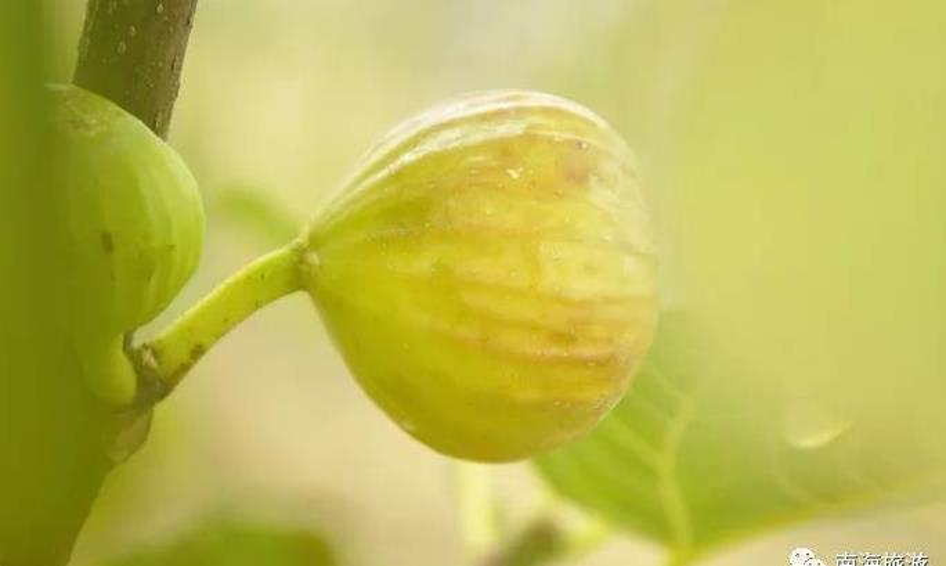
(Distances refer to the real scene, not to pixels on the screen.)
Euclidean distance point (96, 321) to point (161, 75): 3 centimetres
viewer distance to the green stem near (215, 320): 25 centimetres
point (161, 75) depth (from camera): 24 centimetres
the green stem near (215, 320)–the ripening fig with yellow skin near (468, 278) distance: 3 centimetres
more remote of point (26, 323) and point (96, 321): Point (96, 321)
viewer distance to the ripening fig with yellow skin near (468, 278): 24 centimetres
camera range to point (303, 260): 25 centimetres
